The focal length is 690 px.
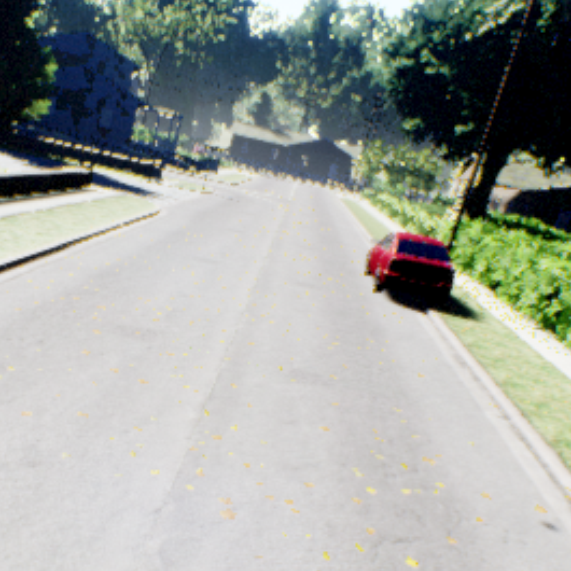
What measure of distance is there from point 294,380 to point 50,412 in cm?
415

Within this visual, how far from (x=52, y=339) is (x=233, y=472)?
3.79 m

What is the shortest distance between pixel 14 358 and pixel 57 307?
2734 millimetres

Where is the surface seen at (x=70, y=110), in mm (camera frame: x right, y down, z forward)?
(-19481, -15287, 61233)

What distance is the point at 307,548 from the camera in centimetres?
563

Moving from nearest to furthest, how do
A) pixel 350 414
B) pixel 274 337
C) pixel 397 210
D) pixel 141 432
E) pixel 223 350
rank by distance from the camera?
pixel 141 432 → pixel 350 414 → pixel 223 350 → pixel 274 337 → pixel 397 210

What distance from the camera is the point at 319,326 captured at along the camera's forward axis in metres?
14.0

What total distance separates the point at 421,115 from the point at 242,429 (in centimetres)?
5140

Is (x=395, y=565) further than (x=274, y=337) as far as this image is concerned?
No

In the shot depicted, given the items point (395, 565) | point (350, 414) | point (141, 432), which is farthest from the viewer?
point (350, 414)

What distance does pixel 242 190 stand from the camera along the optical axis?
166ft

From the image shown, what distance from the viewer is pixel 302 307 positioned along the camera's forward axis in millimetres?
15441

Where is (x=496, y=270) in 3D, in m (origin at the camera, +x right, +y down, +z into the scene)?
(7.12, -0.33, 26.10)

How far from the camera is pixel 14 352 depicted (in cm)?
819

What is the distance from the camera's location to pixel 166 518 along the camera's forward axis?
5.45 metres

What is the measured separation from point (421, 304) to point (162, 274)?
25.2 feet

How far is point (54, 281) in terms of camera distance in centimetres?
1222

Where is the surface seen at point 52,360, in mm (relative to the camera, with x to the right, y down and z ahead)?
(-2945, 950, 8253)

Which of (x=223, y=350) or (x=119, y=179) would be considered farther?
(x=119, y=179)

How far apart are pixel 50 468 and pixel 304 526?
2306mm

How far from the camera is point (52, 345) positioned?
8.79 meters

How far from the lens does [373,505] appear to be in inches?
268
